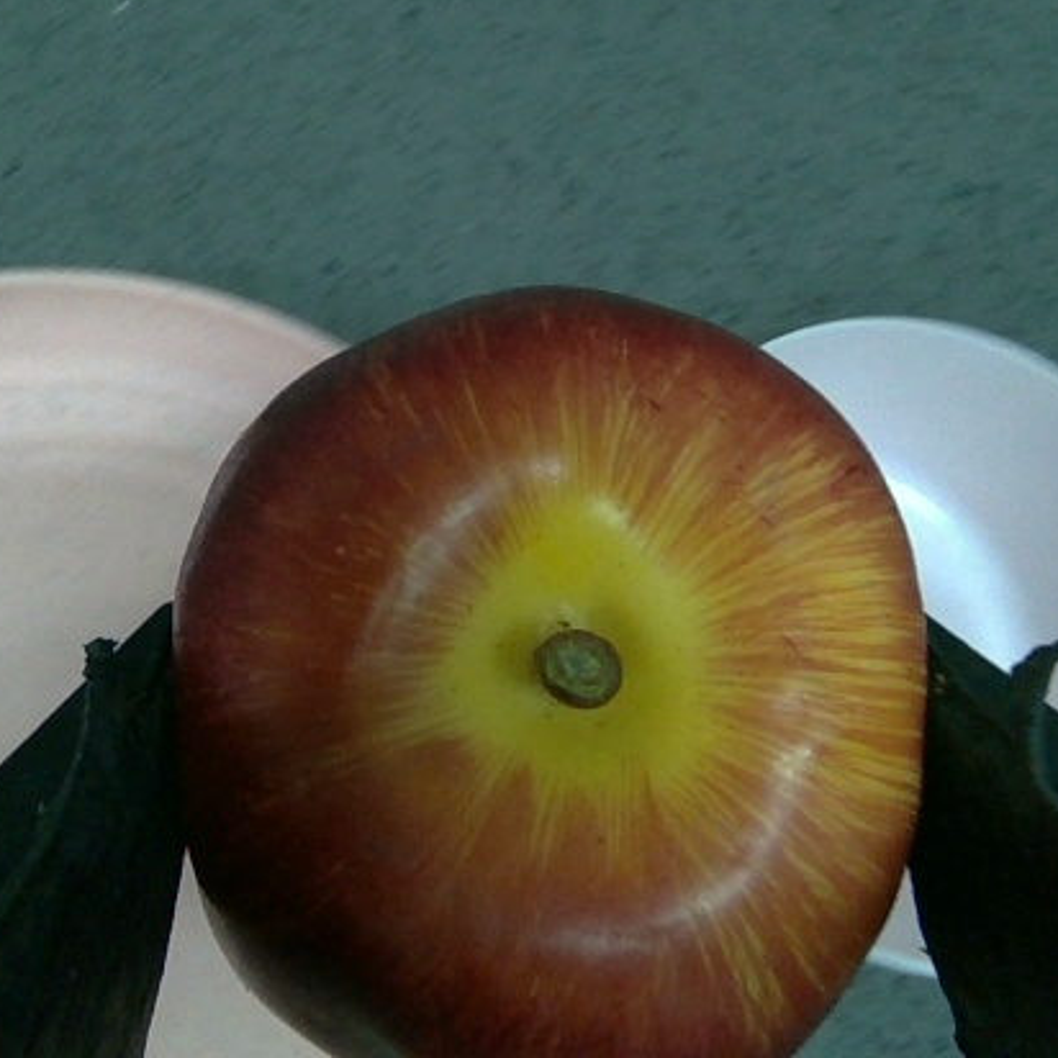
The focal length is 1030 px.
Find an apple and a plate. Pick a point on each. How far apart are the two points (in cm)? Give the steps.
Apple: pixel (550, 622), depth ~ 8.1 cm
Plate: pixel (1046, 512), depth ~ 21.4 cm
Difference in the image plane ~ 12.0 cm
Depth difference = 21.4 - 8.1 = 13.3 cm
Straight-line distance = sqrt(difference in the image plane**2 + depth difference**2) = sqrt(12.0**2 + 13.3**2) = 17.9 cm
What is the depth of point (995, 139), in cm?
28.5
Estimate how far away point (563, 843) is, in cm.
7.6
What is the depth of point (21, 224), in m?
0.244
